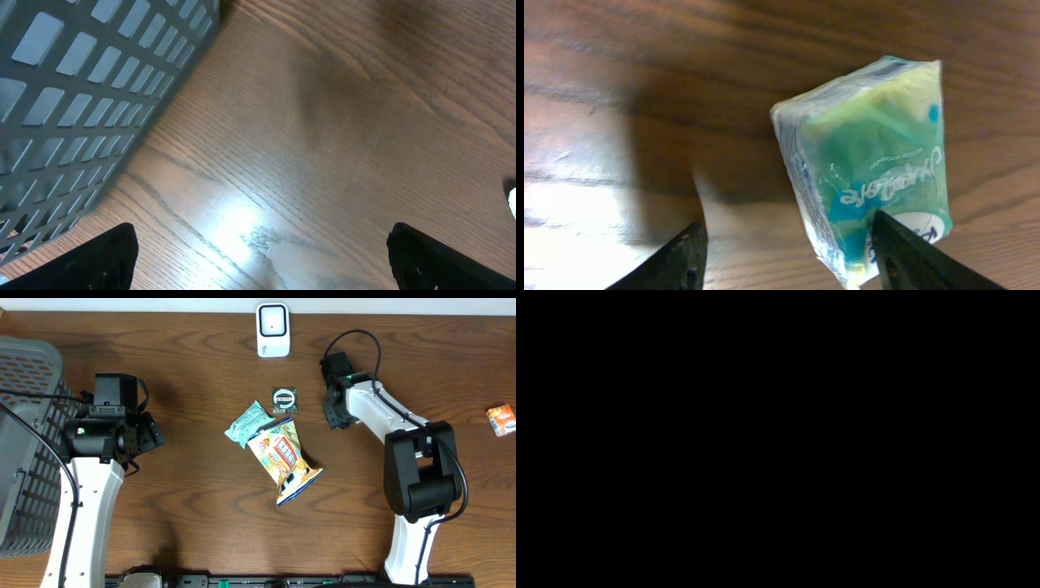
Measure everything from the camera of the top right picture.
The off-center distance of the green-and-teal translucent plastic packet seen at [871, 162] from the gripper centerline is 2.7 cm right.
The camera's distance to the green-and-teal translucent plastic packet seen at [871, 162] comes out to 7.5 cm.
